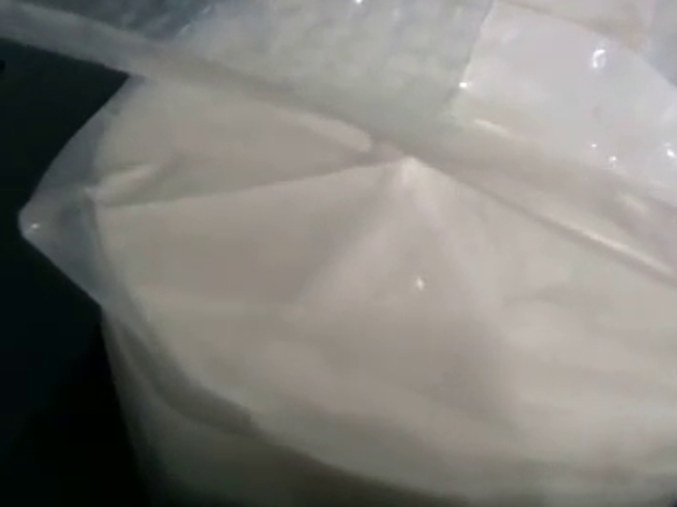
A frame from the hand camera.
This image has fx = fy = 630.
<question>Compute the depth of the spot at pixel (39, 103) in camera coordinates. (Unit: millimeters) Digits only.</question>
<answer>333</answer>
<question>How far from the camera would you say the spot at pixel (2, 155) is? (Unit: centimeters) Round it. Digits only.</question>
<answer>31</answer>
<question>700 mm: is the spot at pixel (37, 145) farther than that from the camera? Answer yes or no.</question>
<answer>No.</answer>
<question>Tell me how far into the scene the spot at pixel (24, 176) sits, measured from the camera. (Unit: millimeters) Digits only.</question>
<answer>297</answer>
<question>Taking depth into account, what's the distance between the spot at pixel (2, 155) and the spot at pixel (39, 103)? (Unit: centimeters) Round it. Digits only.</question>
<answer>4</answer>
